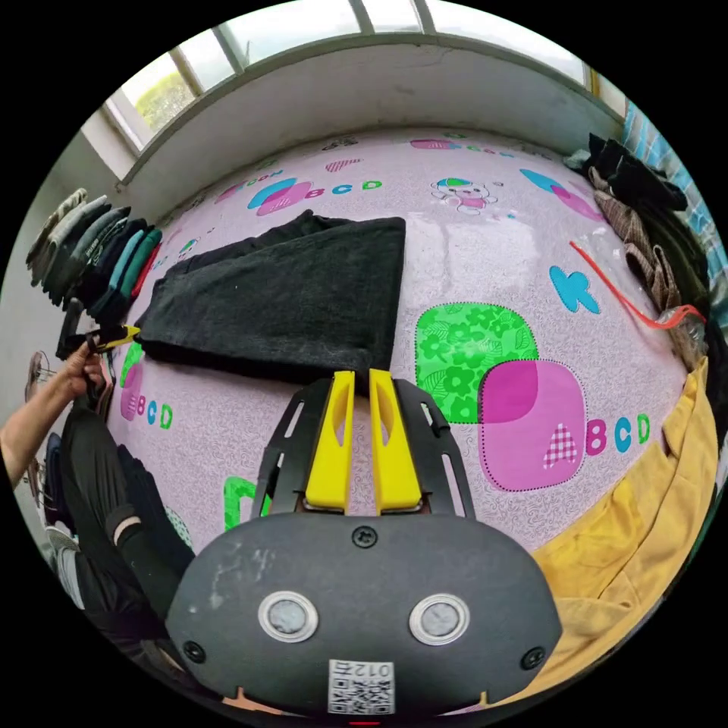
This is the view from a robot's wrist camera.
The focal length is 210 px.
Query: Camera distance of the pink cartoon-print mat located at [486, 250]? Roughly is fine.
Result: approximately 30 centimetres
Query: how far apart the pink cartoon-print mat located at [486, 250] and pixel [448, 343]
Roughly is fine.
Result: approximately 21 centimetres
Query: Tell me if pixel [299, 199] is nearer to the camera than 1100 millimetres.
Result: yes
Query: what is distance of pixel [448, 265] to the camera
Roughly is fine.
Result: approximately 31 centimetres
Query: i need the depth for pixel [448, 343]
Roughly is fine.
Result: approximately 27 centimetres
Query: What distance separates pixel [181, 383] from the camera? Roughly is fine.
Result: approximately 33 centimetres
